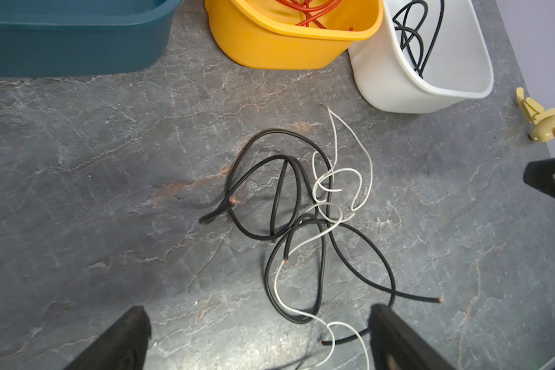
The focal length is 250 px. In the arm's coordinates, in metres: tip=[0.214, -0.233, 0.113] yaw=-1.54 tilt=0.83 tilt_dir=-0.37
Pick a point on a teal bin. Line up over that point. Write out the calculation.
Teal bin: pixel (96, 2)
Going straight down, the gripper lands at: (196, 291)
Offset right in the picture ≈ -0.092 m
Offset up in the picture ≈ 0.205 m
Picture right, in the arm's axes = (cos(yaw), sin(yaw)) = (cos(-1.54), sin(-1.54)) = (0.031, -1.000)
Picture up, in the arm's axes = (-sin(yaw), cos(yaw)) = (1.000, 0.031)
Move = offset right × picture right + offset up × picture up = -0.092 × (0.031, -1.000) + 0.205 × (1.000, 0.031) = (0.202, 0.098) m
Target = tip + move = (0.214, -0.233) + (0.202, 0.098) = (0.416, -0.135) m
Length of the move = √(0.202² + 0.098²) = 0.225 m
Lined up before the move (within 0.02 m)? 0.225 ≥ 0.02, so no
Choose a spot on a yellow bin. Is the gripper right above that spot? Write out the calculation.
Yellow bin: pixel (257, 35)
Going straight down, the gripper lands at: (196, 291)
Offset right in the picture ≈ 0.025 m
Offset up in the picture ≈ 0.174 m
Picture right, in the arm's axes = (cos(yaw), sin(yaw)) = (cos(-1.54), sin(-1.54)) = (0.031, -1.000)
Picture up, in the arm's axes = (-sin(yaw), cos(yaw)) = (1.000, 0.031)
Move = offset right × picture right + offset up × picture up = 0.025 × (0.031, -1.000) + 0.174 × (1.000, 0.031) = (0.175, -0.020) m
Target = tip + move = (0.214, -0.233) + (0.175, -0.020) = (0.389, -0.253) m
Length of the move = √(0.175² + (-0.020)²) = 0.176 m
Lined up (within 0.02 m)? 0.176 ≥ 0.02, so no
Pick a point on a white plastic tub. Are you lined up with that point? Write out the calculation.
White plastic tub: pixel (457, 75)
Going straight down, the gripper lands at: (196, 291)
Offset right in the picture ≈ 0.305 m
Offset up in the picture ≈ 0.226 m
Picture right, in the arm's axes = (cos(yaw), sin(yaw)) = (cos(-1.54), sin(-1.54)) = (0.031, -1.000)
Picture up, in the arm's axes = (-sin(yaw), cos(yaw)) = (1.000, 0.031)
Move = offset right × picture right + offset up × picture up = 0.305 × (0.031, -1.000) + 0.226 × (1.000, 0.031) = (0.235, -0.298) m
Target = tip + move = (0.214, -0.233) + (0.235, -0.298) = (0.449, -0.531) m
Length of the move = √(0.235² + (-0.298)²) = 0.380 m
Lined up (within 0.02 m)? 0.380 ≥ 0.02, so no
